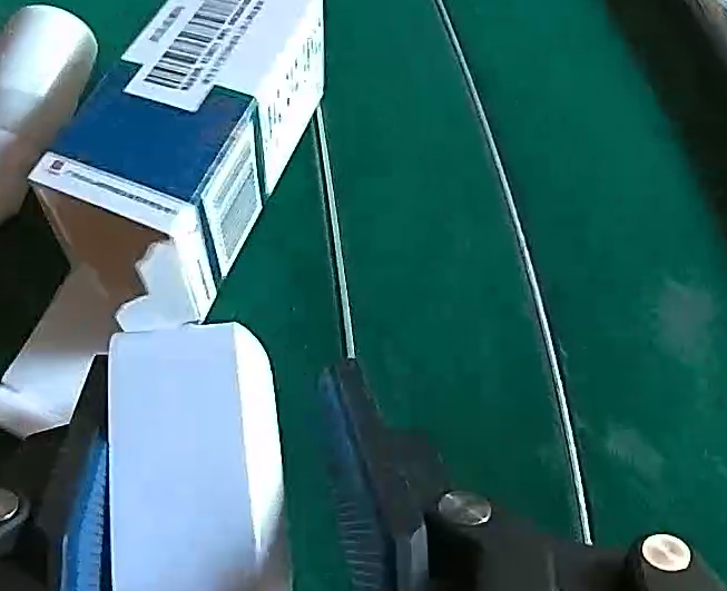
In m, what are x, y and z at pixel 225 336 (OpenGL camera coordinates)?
(-0.021, -0.006, -0.103)

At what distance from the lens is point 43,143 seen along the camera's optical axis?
14.4 centimetres

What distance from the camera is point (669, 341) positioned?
6.13 inches

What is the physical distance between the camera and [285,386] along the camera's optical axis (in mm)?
142

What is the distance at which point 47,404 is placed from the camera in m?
0.130

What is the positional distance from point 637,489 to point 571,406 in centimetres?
2.4

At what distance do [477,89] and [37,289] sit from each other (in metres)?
0.130

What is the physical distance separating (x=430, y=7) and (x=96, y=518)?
0.182 metres

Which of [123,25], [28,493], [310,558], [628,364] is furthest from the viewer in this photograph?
[123,25]

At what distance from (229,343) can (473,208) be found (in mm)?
86

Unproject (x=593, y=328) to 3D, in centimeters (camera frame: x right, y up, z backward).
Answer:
(5.5, -0.9, -15.5)

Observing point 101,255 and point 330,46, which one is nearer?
point 101,255

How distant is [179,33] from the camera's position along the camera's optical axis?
0.457 ft

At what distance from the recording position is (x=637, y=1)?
0.218 meters

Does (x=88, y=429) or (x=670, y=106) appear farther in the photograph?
(x=670, y=106)

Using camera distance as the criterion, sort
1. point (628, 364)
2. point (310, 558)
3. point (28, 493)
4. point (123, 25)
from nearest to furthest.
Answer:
point (28, 493) → point (310, 558) → point (628, 364) → point (123, 25)

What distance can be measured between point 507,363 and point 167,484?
85 millimetres

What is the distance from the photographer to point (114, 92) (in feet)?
0.425

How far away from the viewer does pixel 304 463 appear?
13.5 centimetres

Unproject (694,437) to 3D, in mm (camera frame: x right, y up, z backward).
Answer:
(78, -35, -145)

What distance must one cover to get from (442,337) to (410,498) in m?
0.071

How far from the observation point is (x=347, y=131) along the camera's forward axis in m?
0.176

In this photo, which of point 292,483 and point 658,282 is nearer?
point 292,483
